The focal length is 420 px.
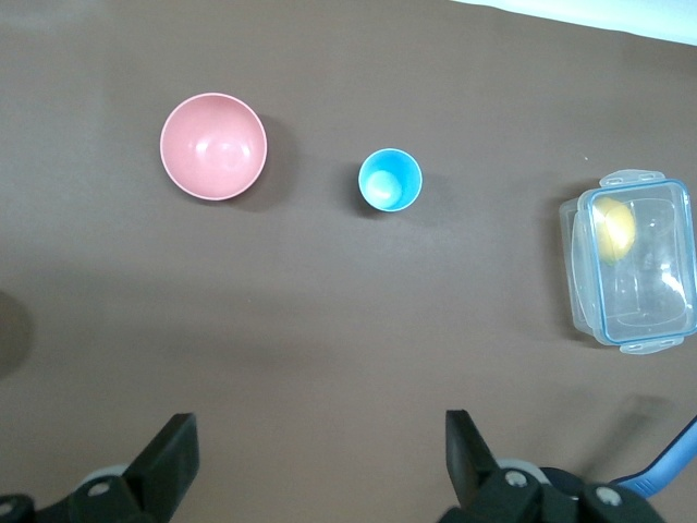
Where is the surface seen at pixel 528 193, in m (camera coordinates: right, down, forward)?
(0.253, -0.100, 0.599)

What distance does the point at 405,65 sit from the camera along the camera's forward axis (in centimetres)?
59.0

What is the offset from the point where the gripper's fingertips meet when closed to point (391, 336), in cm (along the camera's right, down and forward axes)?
(6.8, 4.3, 43.4)

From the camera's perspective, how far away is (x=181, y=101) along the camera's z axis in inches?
22.89

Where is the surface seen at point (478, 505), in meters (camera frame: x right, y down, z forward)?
(0.029, 0.054, 0.094)

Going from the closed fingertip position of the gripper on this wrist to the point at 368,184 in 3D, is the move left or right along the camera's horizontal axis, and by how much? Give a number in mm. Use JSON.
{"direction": "right", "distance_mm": 35}

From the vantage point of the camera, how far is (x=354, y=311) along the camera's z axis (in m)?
0.596

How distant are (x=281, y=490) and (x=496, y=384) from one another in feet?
1.126

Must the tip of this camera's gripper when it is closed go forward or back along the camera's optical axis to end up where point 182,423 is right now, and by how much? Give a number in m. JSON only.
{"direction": "back", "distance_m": 0.026}

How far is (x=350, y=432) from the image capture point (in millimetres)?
599

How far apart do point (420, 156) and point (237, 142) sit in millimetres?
254

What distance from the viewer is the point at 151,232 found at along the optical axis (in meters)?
0.584

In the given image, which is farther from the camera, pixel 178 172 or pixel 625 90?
pixel 625 90

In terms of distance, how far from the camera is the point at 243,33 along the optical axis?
22.89 inches

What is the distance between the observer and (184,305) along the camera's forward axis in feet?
1.930

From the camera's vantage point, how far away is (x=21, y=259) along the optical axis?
580mm

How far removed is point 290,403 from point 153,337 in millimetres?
214

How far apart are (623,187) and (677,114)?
18.7 cm

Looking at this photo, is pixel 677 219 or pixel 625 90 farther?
pixel 625 90

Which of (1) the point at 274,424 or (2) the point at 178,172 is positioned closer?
(2) the point at 178,172

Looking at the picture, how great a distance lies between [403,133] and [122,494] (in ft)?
1.839

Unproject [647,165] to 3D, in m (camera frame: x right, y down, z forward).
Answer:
(0.428, -0.142, 0.603)

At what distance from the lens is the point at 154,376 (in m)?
0.589

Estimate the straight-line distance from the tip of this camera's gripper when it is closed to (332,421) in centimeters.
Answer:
46.5

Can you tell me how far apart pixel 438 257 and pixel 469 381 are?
0.184m
